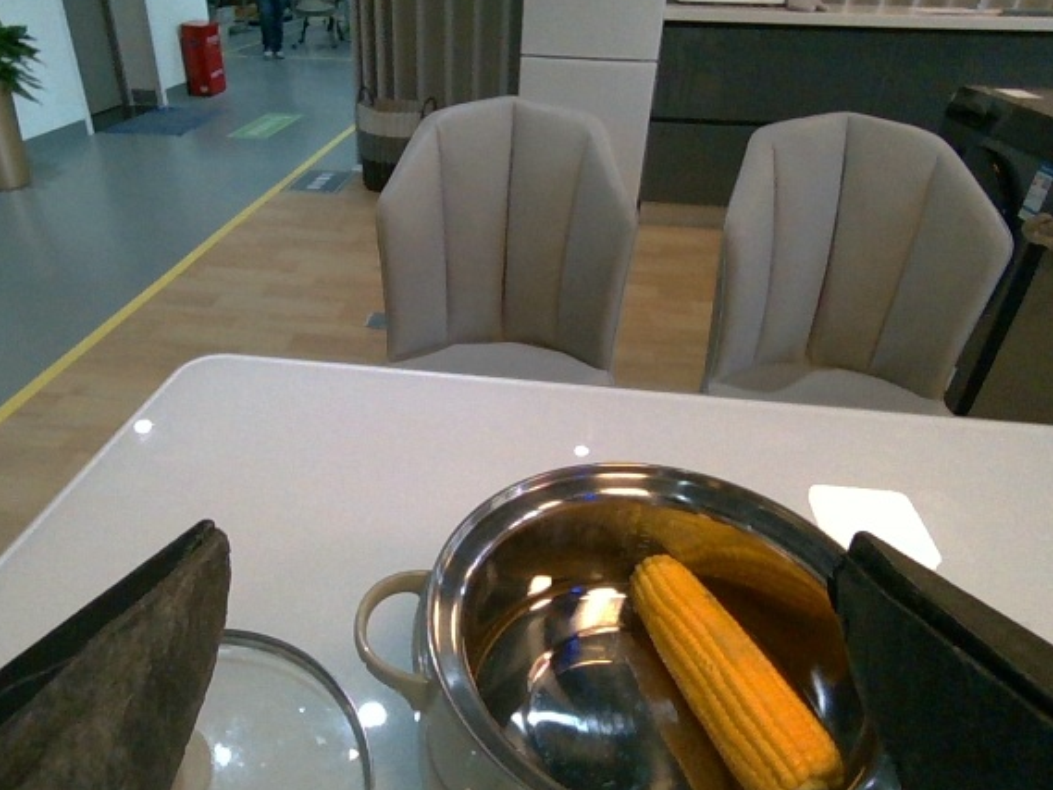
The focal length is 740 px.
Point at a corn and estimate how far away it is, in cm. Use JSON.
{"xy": [778, 750], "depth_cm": 34.4}
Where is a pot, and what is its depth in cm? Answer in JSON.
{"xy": [556, 722], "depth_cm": 42.1}
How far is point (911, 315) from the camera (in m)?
1.340
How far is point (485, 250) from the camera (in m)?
1.465
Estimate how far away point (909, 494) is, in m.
0.671
